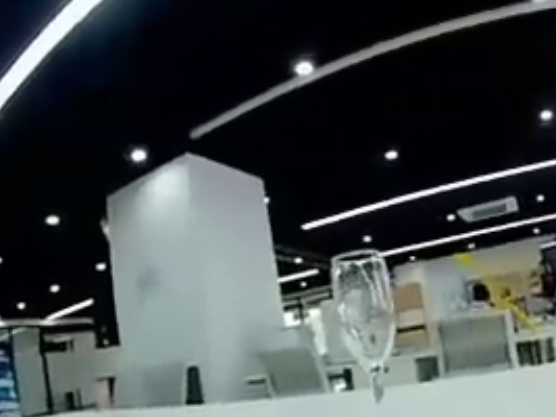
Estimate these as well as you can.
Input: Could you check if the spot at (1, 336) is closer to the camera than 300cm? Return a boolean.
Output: false
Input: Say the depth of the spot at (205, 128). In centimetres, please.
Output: about 343cm
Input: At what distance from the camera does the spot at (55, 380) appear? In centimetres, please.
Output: about 427cm
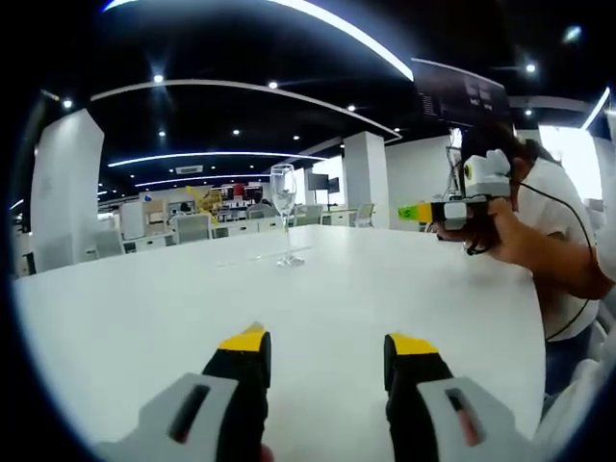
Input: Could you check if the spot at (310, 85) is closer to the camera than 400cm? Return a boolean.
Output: true
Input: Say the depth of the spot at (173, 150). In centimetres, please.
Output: about 351cm
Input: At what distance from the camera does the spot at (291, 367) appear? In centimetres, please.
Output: about 14cm
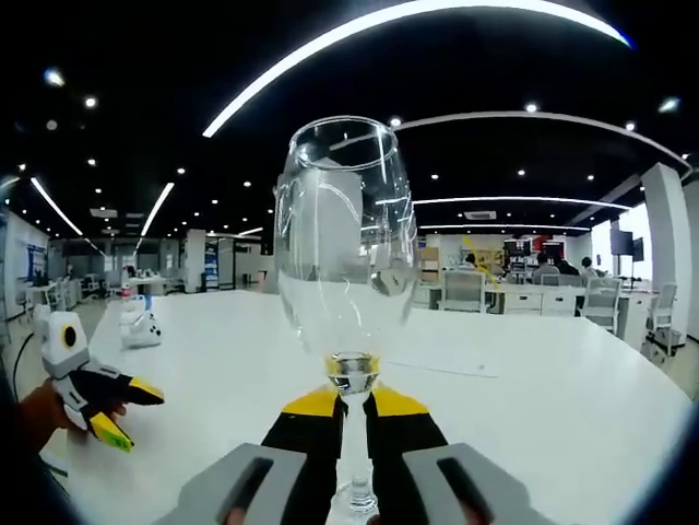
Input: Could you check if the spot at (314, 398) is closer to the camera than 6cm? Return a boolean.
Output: false
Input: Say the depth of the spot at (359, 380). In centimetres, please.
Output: about 8cm
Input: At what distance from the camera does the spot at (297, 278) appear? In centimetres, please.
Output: about 7cm
